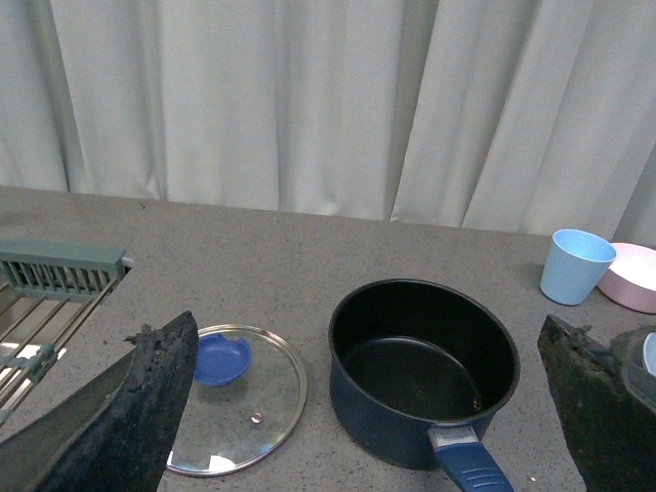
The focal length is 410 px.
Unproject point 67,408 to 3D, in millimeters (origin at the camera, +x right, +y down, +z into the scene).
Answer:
(-43, 26, 67)

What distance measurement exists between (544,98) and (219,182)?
0.521 metres

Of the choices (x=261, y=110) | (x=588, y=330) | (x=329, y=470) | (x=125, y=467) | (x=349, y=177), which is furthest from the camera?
(x=349, y=177)

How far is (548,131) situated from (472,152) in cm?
11.1

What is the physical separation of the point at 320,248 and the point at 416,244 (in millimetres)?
157

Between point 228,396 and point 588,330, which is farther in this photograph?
point 588,330

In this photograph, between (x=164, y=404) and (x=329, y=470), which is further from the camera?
(x=329, y=470)

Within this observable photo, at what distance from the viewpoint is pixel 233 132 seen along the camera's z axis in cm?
65.3

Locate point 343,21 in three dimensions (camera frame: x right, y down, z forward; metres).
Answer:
(0.022, -0.316, 0.555)

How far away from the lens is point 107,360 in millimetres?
436

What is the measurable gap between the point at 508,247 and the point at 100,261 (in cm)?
62.8

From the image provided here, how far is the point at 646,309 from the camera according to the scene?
0.543 metres

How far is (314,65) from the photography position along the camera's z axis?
0.591m

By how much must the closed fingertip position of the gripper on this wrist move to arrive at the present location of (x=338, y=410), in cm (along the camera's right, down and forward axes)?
(0.0, 12.5, 26.9)

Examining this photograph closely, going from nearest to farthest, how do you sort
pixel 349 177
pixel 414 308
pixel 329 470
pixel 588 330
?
pixel 329 470, pixel 414 308, pixel 588 330, pixel 349 177

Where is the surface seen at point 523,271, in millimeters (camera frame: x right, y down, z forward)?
(298, 28, 621)

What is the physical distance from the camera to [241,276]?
569 mm

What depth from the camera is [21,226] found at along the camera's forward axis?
653 mm

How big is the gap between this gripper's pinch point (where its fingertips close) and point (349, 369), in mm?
344

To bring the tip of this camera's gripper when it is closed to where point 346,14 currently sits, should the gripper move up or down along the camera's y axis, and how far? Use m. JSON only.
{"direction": "up", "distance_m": 0.338}

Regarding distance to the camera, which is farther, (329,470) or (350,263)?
(350,263)

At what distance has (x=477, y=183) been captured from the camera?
0.669 m

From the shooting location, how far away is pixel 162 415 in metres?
0.081

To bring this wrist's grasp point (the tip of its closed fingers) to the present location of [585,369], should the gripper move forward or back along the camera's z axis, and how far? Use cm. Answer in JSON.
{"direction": "back", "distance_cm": 2.0}

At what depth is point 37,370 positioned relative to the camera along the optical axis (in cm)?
45.1

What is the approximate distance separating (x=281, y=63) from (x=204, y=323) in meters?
0.386

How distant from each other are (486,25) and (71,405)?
25.00 inches
